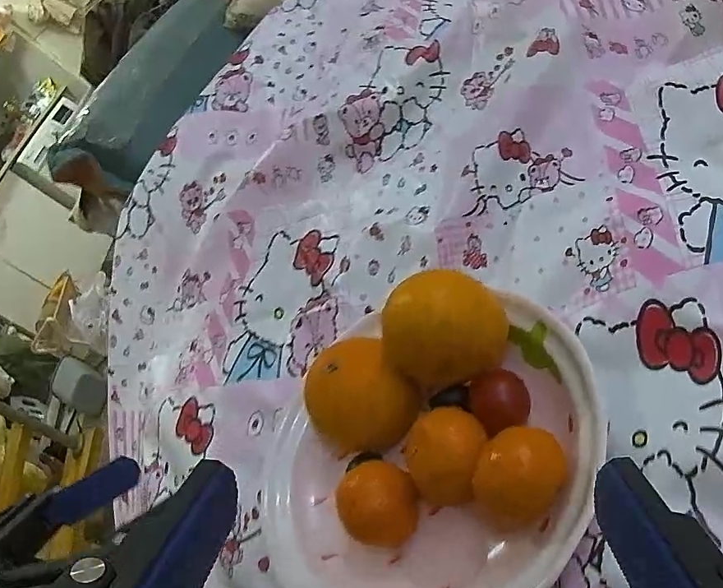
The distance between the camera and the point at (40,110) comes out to 2360 millimeters.
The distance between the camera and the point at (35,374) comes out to 1948 millimeters.
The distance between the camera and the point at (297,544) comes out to 257 millimeters.
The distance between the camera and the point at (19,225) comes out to 2095 millimeters.
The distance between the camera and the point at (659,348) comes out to 198 millimeters.
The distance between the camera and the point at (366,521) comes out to 223 millimeters.
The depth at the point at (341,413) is 259 millimeters.
